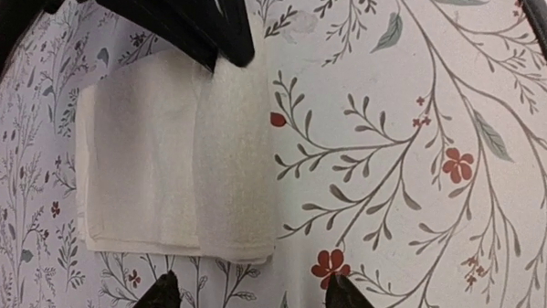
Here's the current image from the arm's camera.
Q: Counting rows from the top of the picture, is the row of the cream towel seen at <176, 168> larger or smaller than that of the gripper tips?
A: Smaller.
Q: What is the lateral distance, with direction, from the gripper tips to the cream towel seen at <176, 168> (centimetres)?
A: Left 4.3 centimetres.
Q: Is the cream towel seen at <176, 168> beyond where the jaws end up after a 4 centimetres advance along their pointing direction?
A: Yes.
